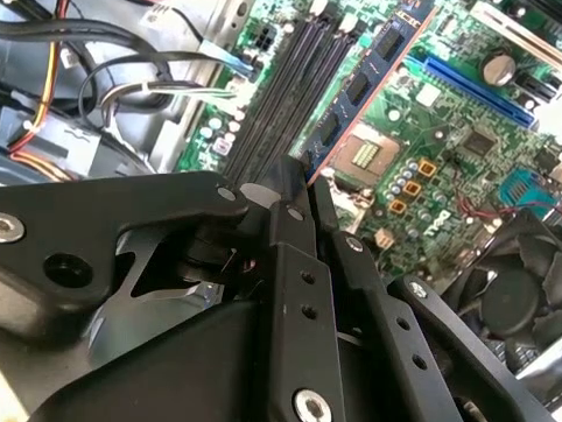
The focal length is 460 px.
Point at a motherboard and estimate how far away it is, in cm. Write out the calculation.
Position in the image: (458, 117)
Edges: (255, 3), (559, 158)
Span in the image = sqrt((559 - 255)^2 + (158 - 3)^2) = 341 px
True span ≈ 23.5 cm
Depth = focal length * true span / span in the image = 460 * 23.5 / 341 = 31.7 cm
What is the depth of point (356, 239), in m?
0.126
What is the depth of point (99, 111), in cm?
32.8
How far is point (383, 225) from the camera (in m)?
0.370
